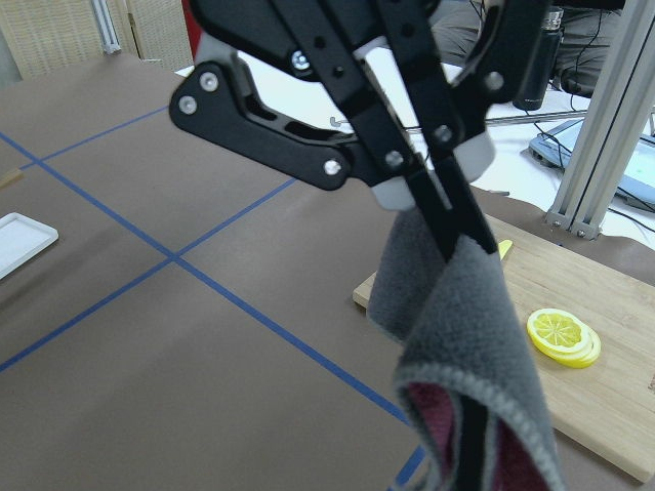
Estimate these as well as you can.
**Question:** How far away does point (602, 310) sit from the point where this was shot in centimeters? Number only.
**Answer:** 53.8

**Question:** I want to know how far point (548, 360) is from point (623, 131). Report lengths in centimeters. Number only.
**Answer:** 28.6

**Question:** What is the depth value of point (65, 378) in centimeters? Number only.
**Answer:** 50.5

**Question:** Could you check which is nearer to the camera, point (255, 25) or point (292, 398)?
**Answer:** point (255, 25)

**Question:** Find which of point (548, 360) and point (582, 182) lies farther from the camera.
**Answer:** point (582, 182)

**Question:** Now find how far point (602, 310) is from point (292, 398). Report lengths in centimeters. Number only.
**Answer:** 36.1

